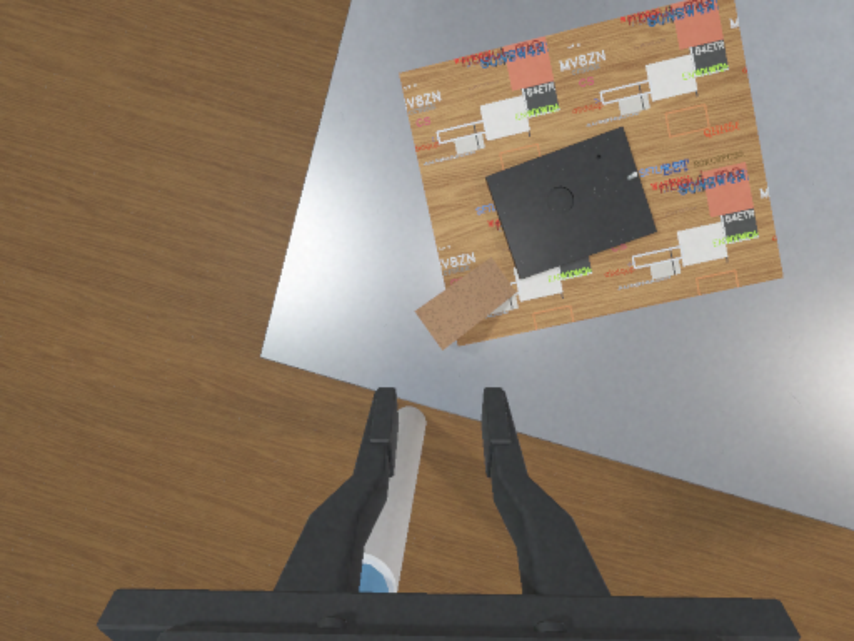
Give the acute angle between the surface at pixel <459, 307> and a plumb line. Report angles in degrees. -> 62
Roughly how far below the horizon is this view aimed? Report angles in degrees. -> 86
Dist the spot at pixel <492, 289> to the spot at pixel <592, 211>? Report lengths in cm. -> 14
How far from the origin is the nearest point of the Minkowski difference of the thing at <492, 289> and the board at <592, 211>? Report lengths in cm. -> 1
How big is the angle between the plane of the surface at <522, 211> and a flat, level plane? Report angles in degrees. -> 0
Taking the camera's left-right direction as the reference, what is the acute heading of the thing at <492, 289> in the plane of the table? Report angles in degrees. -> 36
